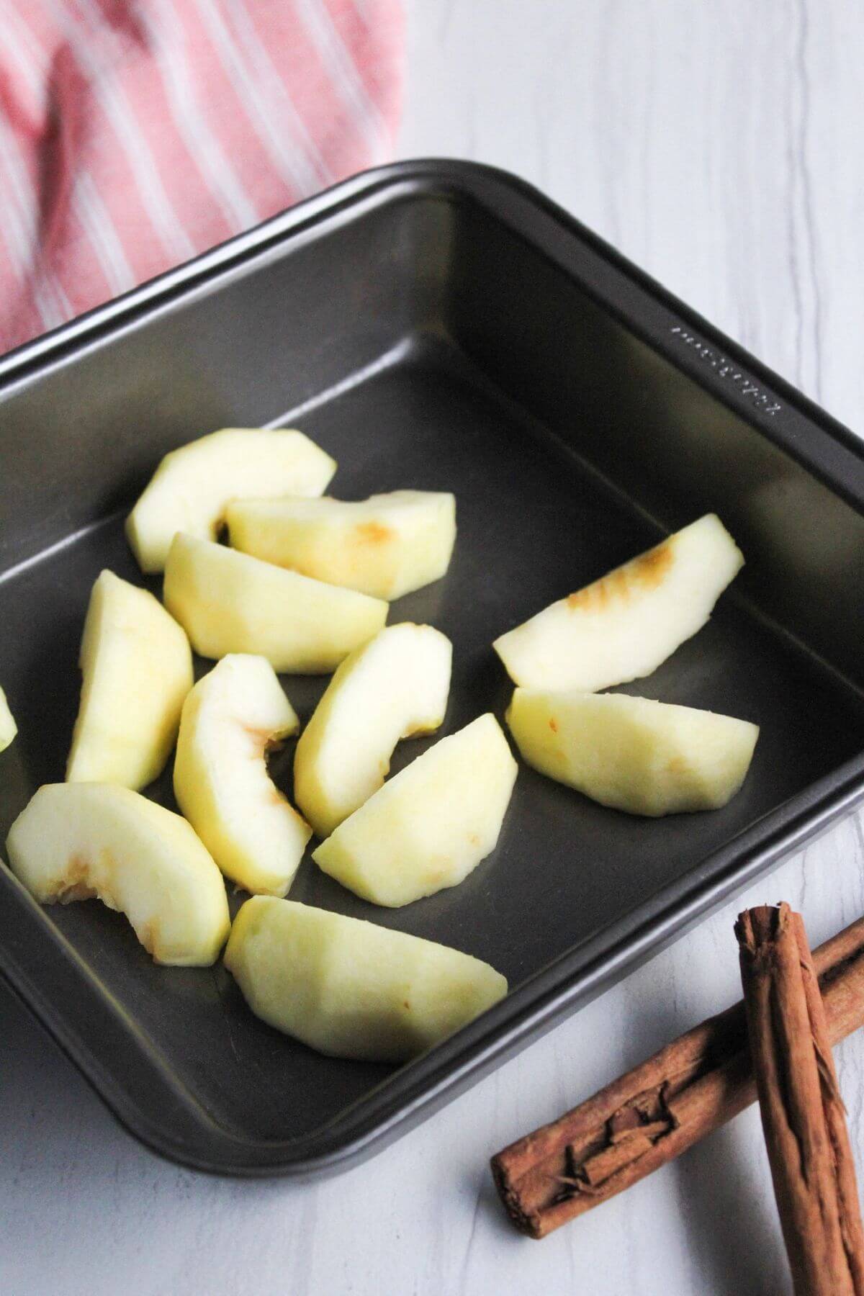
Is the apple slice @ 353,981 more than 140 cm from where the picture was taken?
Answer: no
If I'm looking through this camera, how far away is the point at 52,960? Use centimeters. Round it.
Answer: 57 cm
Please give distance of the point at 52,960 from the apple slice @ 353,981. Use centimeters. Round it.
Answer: 7 cm
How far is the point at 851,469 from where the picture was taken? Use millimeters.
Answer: 675 mm
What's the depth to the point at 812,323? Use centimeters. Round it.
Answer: 80 cm
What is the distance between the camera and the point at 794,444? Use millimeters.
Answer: 681 mm
